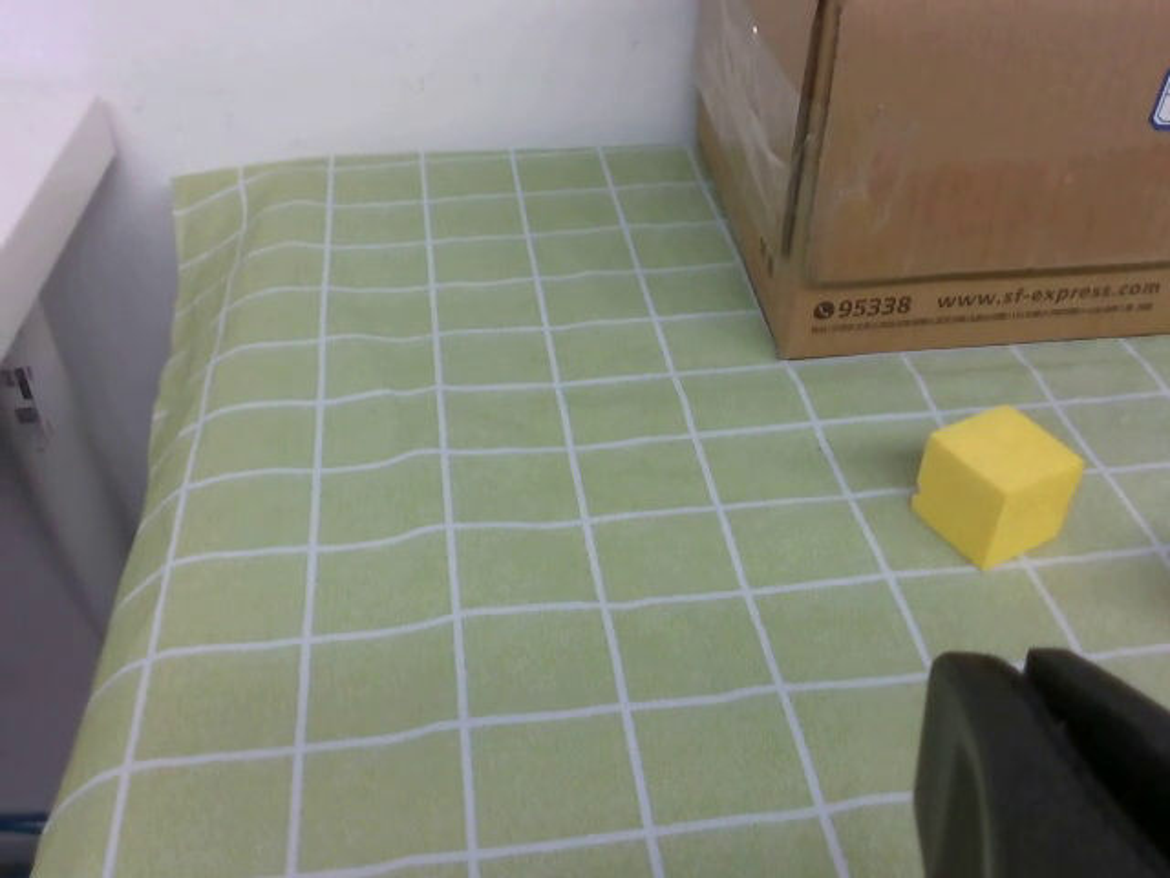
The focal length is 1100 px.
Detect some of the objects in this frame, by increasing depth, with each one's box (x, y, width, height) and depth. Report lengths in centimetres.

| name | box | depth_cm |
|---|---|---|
| yellow cube | [912, 406, 172, 163] | 36.1 |
| brown cardboard box | [698, 0, 472, 357] | 40.8 |

